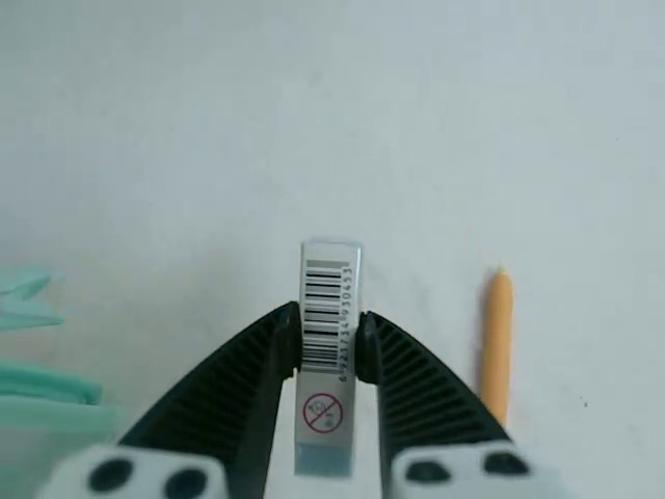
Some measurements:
the orange pencil at [497, 343] observed depth: 22.4 cm
the point at [394, 462] distance from viewpoint: 8.0 cm
distance camera to the small white eraser at [329, 312]: 13.5 cm
sensor-to-point at [375, 204] distance: 25.5 cm
nearest pick (the point at [527, 344], the point at [175, 25]): the point at [527, 344]
lens-to-point at [162, 373] distance: 22.7 cm
the small white eraser at [329, 312] → the orange pencil at [497, 343] length: 12.1 cm
the point at [606, 445]/the point at [118, 462] farther from lens: the point at [606, 445]
